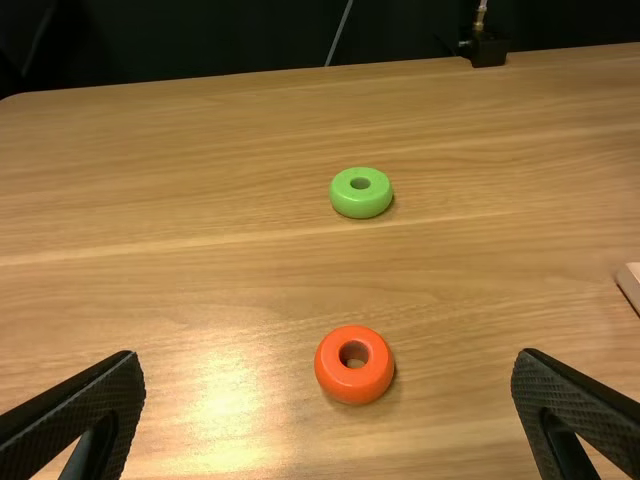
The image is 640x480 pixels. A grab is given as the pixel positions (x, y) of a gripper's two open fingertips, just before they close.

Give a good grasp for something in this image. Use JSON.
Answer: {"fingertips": [[296, 369], [411, 373]]}

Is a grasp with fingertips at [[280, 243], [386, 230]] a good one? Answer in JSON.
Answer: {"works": false, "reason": "misses"}

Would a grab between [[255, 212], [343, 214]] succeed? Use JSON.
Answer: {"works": false, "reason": "finger_hits_object"}

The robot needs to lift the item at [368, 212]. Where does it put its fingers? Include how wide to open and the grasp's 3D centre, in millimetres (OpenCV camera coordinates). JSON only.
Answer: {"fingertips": [[317, 198], [404, 199]], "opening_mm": 73, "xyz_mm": [31, -33, 331]}

